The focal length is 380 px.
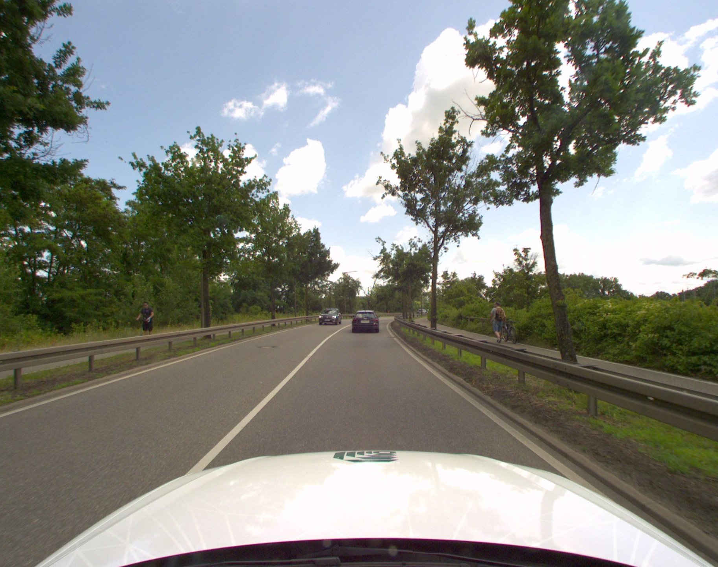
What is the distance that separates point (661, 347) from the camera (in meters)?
8.45

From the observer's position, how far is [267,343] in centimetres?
1736

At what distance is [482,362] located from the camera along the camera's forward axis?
875cm

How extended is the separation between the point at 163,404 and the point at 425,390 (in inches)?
181

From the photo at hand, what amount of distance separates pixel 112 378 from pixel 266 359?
4.30 metres

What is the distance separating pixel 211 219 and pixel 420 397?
13.1 meters

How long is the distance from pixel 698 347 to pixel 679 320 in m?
0.76

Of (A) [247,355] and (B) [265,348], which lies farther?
(B) [265,348]

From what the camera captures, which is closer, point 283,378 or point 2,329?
point 283,378

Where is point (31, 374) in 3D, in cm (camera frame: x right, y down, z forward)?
(-779, 215, 898)

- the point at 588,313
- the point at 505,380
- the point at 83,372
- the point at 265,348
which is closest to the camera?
the point at 505,380

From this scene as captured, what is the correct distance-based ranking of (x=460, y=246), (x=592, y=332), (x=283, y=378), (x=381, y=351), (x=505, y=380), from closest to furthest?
(x=505, y=380)
(x=283, y=378)
(x=592, y=332)
(x=381, y=351)
(x=460, y=246)

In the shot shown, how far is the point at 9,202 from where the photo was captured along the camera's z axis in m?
7.47

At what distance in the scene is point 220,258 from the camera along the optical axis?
18.2 m

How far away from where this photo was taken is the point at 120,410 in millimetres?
5888

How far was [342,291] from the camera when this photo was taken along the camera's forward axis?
6698 cm

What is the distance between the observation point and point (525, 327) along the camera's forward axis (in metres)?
14.4

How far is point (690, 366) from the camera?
749 centimetres

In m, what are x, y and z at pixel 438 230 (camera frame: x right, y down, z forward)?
(3.76, -2.46, 18.32)

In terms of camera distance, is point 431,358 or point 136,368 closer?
point 136,368

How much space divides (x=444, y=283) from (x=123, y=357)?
42354mm

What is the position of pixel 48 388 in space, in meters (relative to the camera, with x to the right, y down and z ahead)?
(-6.06, 2.04, 7.37)

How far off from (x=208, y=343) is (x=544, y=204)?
14.1 m
